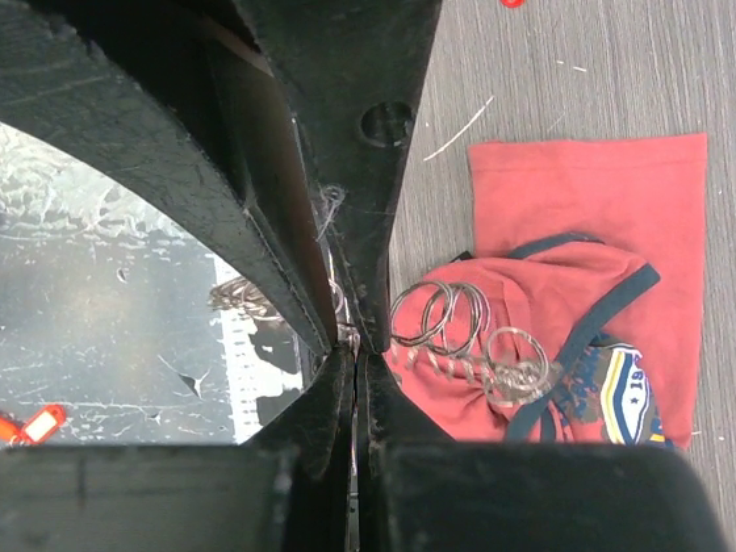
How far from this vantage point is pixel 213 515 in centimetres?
3.1

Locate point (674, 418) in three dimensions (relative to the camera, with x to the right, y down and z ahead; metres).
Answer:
(0.259, 0.120, 0.430)

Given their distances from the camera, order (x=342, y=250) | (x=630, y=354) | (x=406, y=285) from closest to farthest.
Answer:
(x=342, y=250) → (x=630, y=354) → (x=406, y=285)

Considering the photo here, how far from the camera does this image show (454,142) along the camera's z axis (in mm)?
452

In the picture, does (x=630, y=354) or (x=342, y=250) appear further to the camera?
(x=630, y=354)

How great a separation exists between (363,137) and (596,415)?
0.387 metres

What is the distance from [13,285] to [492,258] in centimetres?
45.4

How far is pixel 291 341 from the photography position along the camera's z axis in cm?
46.9

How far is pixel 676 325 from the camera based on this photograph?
16.90 inches

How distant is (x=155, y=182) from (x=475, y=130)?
1.330ft

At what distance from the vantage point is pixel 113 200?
484mm

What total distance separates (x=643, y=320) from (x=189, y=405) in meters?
0.410

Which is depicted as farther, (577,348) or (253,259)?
(577,348)

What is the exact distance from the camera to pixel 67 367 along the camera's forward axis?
493 millimetres

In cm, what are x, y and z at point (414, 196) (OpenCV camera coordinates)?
(4.1, -6.9, 45.6)

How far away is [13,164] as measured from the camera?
49.4 centimetres

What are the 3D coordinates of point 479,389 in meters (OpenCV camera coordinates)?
(0.088, 0.090, 0.407)

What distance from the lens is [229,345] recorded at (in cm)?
47.5

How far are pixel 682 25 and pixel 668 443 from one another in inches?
13.57

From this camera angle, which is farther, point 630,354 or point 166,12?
point 630,354

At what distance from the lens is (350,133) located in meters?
0.074

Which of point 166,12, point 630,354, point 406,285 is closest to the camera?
point 166,12

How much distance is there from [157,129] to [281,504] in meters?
0.053
